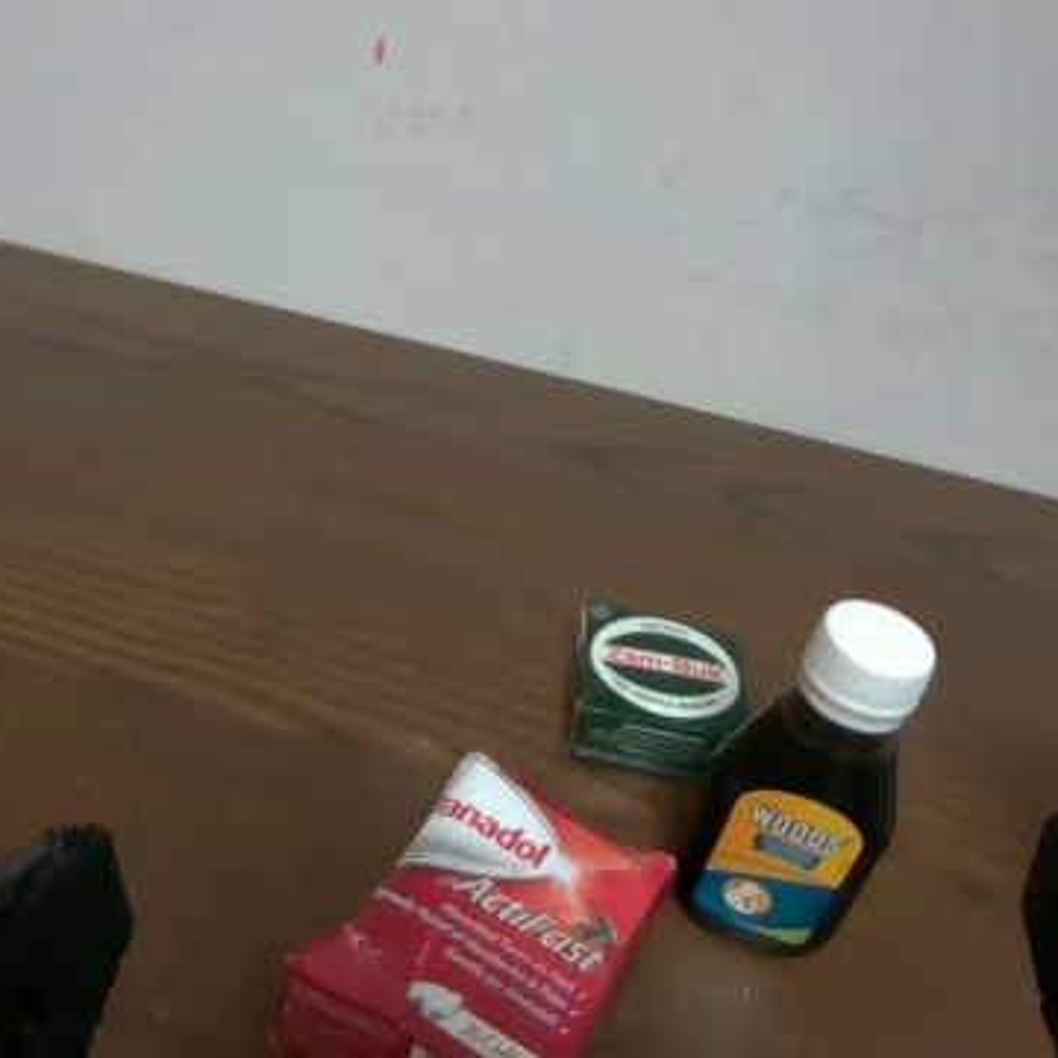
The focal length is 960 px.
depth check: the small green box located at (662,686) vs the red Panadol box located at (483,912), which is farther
It would be the small green box.
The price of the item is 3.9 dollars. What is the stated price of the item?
3.9 dollars
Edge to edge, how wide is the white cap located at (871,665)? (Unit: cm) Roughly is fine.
My estimate is 3 centimeters.
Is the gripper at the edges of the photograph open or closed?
The gripper is open.
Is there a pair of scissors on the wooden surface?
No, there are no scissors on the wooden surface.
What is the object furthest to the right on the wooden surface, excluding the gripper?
A dark bottle labelled Woods'.
